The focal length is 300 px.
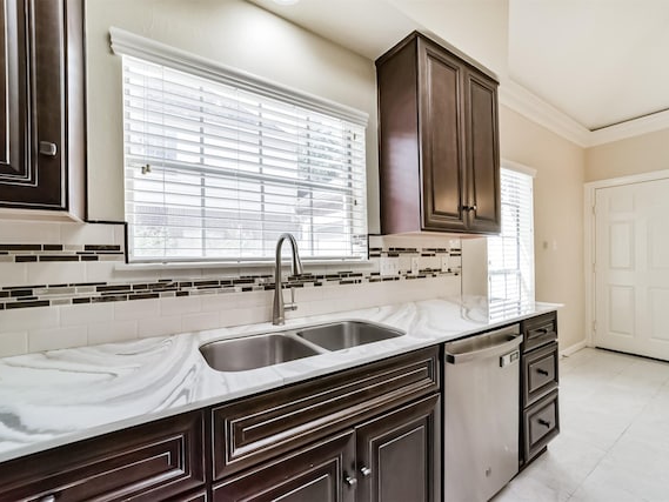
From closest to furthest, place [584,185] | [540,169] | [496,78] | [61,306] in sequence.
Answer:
1. [61,306]
2. [496,78]
3. [540,169]
4. [584,185]

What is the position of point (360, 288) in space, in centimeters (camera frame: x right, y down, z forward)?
(16, 23, 190)

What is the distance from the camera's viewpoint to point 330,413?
37.8 inches

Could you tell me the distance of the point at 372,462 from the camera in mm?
1055

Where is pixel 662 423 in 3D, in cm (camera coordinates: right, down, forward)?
(232, 122, 217)

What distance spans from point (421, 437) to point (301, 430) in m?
0.58

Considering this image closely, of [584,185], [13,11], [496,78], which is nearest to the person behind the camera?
[13,11]

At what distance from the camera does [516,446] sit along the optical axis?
1630 millimetres

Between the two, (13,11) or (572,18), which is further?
(572,18)

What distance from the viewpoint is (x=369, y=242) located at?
197 centimetres

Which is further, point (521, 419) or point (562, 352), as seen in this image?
point (562, 352)

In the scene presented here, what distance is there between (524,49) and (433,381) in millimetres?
2819

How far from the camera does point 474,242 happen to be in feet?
8.46

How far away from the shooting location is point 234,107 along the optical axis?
58.9 inches

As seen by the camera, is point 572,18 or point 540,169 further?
point 540,169

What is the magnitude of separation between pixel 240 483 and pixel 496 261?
268 cm

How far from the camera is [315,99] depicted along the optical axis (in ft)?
5.67

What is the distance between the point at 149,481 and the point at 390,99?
2.10 meters

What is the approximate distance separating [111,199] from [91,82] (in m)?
0.45

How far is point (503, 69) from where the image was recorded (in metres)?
2.12

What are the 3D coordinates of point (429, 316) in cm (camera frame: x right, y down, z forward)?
(51, 36, 165)

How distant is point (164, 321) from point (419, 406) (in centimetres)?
110

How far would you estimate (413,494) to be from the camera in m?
1.19
